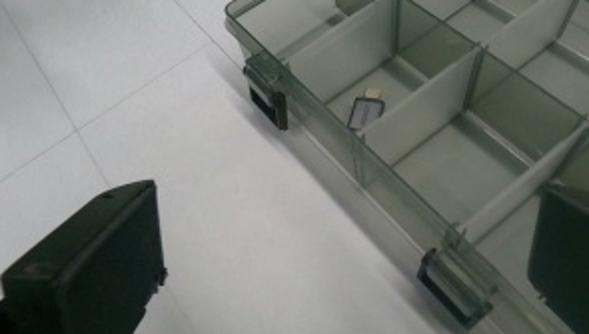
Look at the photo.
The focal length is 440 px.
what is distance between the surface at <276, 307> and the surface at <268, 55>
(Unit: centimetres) 10.5 cm.
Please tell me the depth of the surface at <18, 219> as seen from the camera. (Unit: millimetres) 222 mm.
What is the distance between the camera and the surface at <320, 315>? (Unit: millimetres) 171 mm.
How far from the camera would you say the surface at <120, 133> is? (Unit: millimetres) 237 mm.
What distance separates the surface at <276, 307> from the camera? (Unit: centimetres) 17.6 cm.
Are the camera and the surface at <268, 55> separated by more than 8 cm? Yes.
